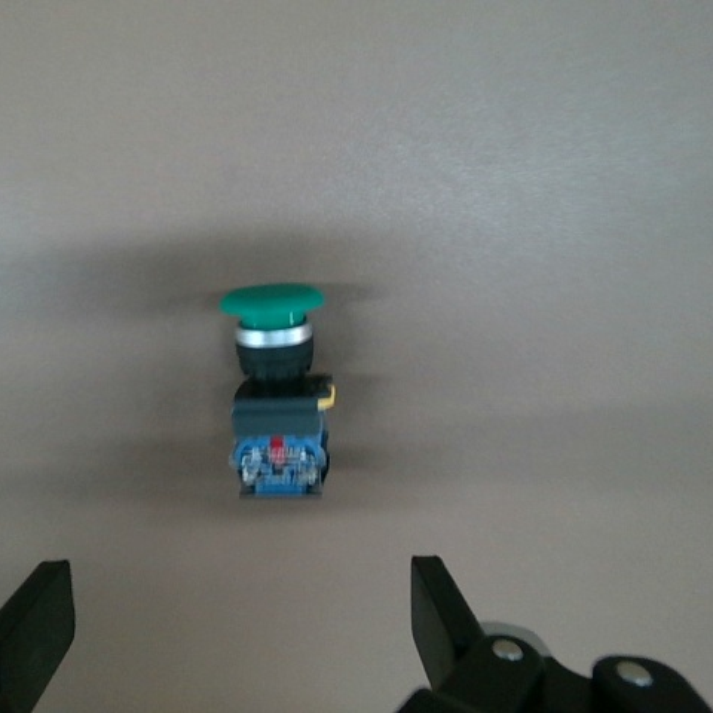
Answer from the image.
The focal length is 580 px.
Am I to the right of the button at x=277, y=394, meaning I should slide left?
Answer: No.
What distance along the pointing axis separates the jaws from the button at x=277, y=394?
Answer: Still 47 mm.
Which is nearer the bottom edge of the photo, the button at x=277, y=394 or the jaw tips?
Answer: The jaw tips are closer to the bottom edge than the button at x=277, y=394.
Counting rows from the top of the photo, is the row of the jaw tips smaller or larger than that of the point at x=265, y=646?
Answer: The row number is smaller for the jaw tips.
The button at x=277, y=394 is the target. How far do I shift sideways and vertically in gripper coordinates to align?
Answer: It's 10 mm to the right and 42 mm up.
